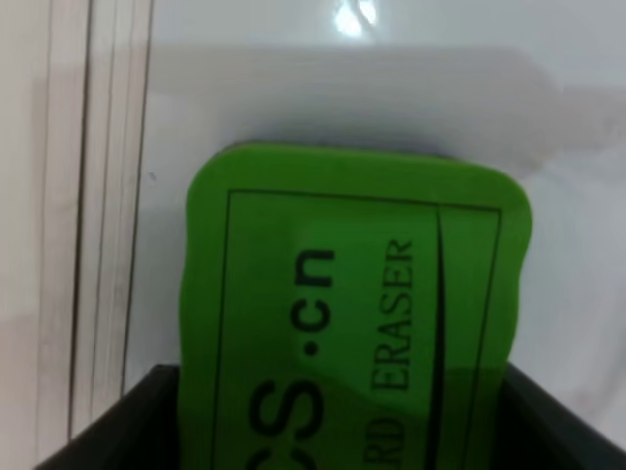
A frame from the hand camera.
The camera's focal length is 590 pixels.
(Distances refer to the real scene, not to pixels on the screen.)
As the crow flies, the point at column 382, row 144 to the point at column 252, row 74 is 1 inch.
The depth of the point at column 382, row 144 is 5 inches.
The estimated depth of the point at column 169, row 226 from the camera is 5 inches.
The point at column 3, row 217 lies at roughly 5 inches from the camera.
From the viewpoint of this photo, the point at column 173, row 62 is 4 inches away.
